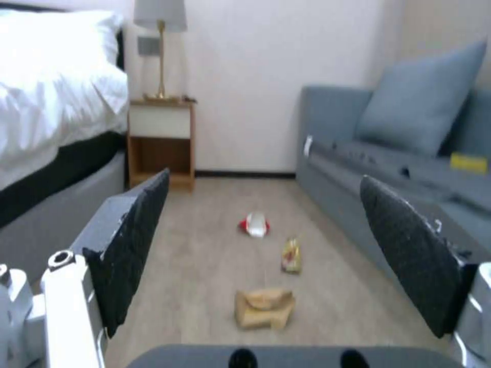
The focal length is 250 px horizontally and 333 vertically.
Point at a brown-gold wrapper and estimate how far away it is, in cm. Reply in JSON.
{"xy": [290, 255], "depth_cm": 103.9}
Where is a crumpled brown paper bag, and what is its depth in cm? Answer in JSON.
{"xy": [263, 308], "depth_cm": 73.8}
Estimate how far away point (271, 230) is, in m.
1.256
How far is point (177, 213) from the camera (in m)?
1.351
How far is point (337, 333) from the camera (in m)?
0.723
